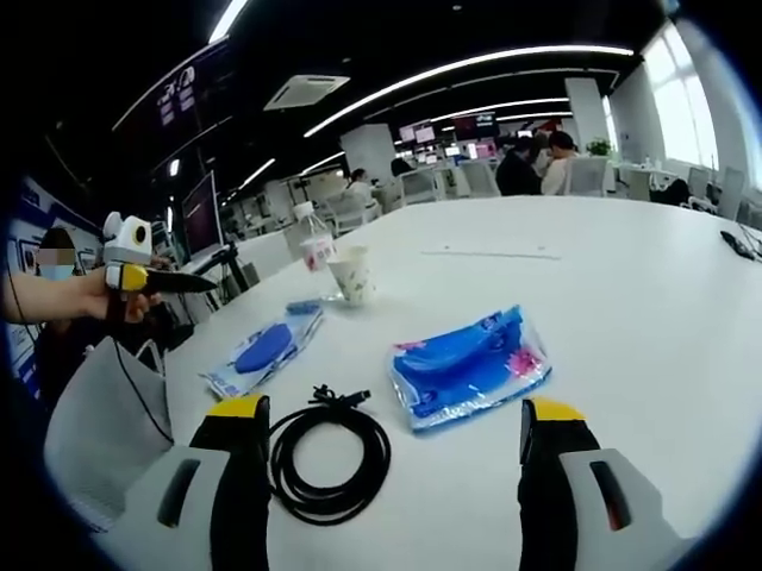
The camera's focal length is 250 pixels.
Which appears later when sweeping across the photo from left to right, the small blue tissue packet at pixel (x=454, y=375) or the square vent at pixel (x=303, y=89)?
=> The small blue tissue packet.
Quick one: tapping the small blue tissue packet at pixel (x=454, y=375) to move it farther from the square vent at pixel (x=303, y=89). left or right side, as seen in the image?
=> Left.
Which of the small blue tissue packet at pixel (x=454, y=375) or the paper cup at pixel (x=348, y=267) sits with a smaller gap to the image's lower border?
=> The small blue tissue packet.
